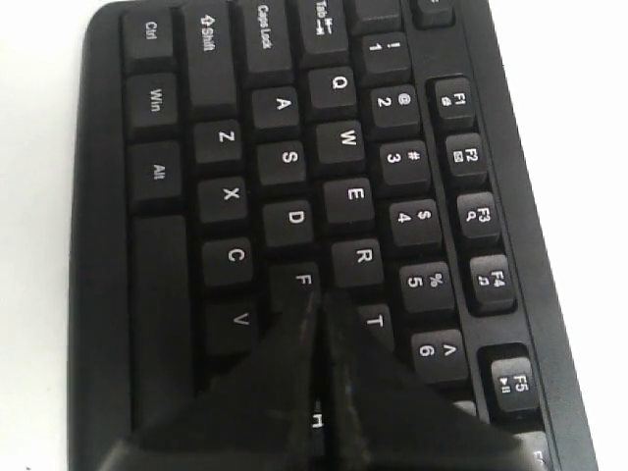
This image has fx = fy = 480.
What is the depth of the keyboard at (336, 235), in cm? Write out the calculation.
Physical size: about 14.2 cm
Edge pixels: (73, 235), (541, 235)
Apparent size = 541 - 73 = 468 px
Distance from the camera = focal length * physical size / apparent size = 480 * 14.2 / 468 = 14.6 cm
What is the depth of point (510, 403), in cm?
13.2
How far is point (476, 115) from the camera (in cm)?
15.5
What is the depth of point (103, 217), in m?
0.15
